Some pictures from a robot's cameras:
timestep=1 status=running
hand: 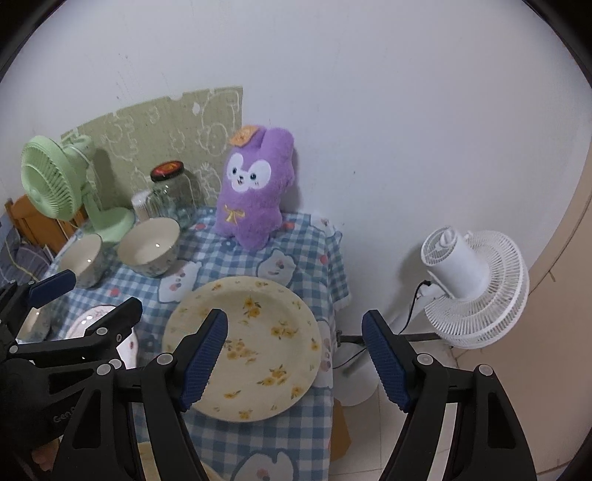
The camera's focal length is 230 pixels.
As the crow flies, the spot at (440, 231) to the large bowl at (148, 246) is 567 mm.
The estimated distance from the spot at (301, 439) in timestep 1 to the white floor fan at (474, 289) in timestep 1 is 415 mm.
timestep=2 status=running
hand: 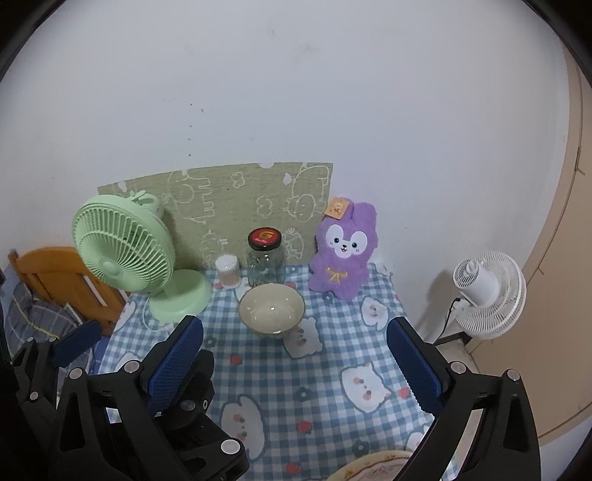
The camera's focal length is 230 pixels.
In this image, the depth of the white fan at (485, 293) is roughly 474 mm.
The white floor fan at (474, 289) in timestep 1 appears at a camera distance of 355 mm.
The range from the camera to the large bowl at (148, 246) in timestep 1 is 365 mm.
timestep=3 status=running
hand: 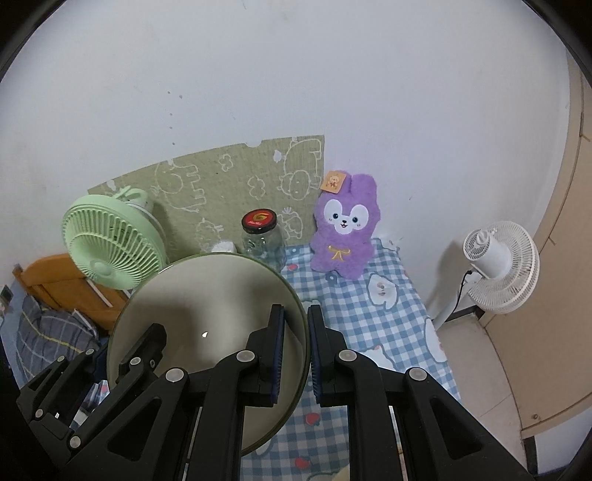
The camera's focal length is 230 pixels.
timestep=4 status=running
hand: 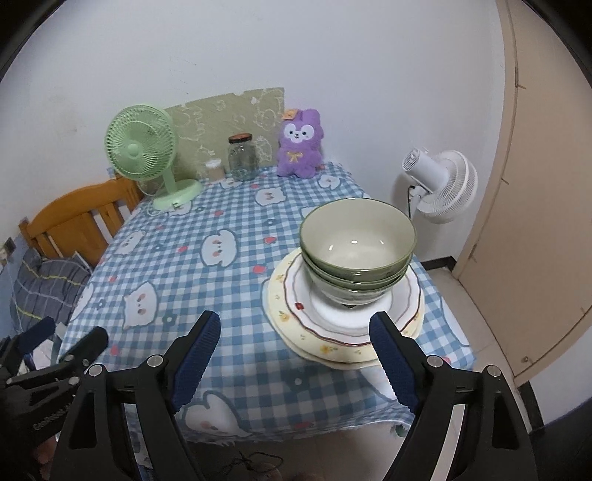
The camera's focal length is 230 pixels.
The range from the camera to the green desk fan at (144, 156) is 429 mm.
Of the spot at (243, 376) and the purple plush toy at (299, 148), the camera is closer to the spot at (243, 376).
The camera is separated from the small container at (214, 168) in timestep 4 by 633 mm.
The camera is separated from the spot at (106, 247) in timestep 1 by 394 mm.
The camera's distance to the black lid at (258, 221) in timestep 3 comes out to 436 mm.
